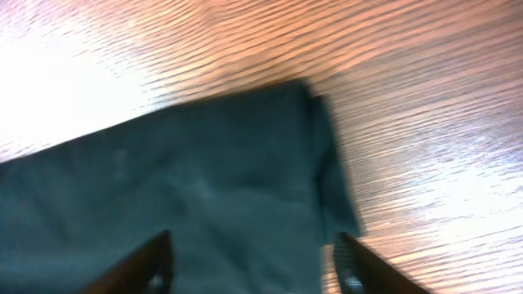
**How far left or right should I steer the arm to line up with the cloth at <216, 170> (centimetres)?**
2.5 to the left

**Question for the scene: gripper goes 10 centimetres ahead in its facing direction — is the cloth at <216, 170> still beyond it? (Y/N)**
N

